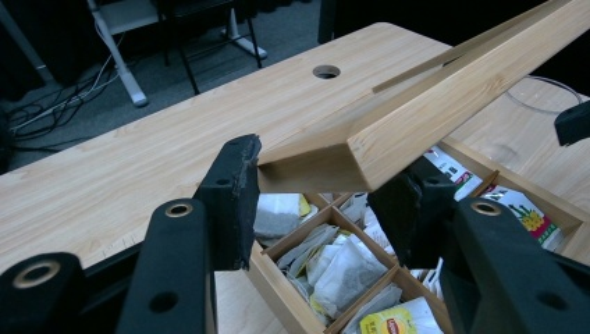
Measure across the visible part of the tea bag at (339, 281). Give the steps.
Physical size ~ 5.2 cm
Endpoints: (318, 303), (370, 251)
Size in pixels = sqrt((370 - 318)**2 + (303 - 251)**2) = 74 px
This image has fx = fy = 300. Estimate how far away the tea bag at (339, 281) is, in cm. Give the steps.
Depth = focal length * physical size / size in pixels = 300 * 5.2 / 74 = 21.1 cm
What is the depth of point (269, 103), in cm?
48.1
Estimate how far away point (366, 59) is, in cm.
56.9
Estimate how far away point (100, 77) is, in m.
1.862
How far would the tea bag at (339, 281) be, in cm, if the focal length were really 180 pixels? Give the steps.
Depth = focal length * physical size / size in pixels = 180 * 5.2 / 74 = 12.6 cm
